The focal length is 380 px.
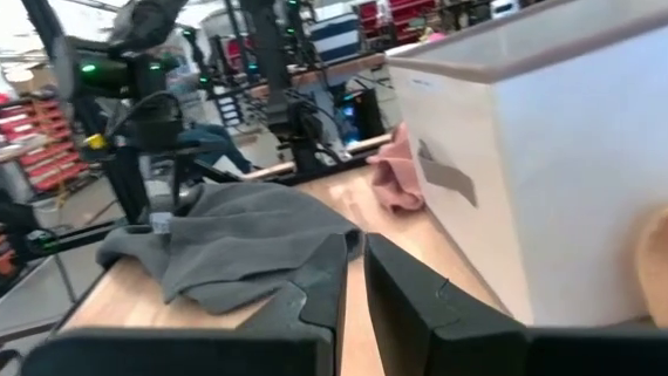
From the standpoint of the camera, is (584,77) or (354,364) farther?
(354,364)

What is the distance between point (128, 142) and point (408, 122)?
354 millimetres

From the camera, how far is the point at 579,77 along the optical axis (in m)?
0.218

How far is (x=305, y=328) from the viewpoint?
0.190 feet

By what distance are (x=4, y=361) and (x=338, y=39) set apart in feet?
9.056

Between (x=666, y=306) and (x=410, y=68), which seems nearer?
(x=666, y=306)

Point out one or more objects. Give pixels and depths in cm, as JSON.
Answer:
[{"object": "towel", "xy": [238, 239], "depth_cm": 50.8}]

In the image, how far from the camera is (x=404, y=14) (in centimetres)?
480.7

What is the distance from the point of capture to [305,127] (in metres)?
0.733

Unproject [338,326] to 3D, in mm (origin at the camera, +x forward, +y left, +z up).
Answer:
(67, -1, -24)

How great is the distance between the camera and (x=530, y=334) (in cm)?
4.0

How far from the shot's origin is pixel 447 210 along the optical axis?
424mm

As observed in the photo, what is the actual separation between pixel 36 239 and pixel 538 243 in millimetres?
927

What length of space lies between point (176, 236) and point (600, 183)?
1.588 ft

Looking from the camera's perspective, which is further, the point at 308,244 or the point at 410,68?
the point at 308,244

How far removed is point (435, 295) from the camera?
0.231ft

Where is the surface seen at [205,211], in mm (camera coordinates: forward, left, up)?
(587, 200, -36)

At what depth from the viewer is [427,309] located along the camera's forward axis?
0.067 meters
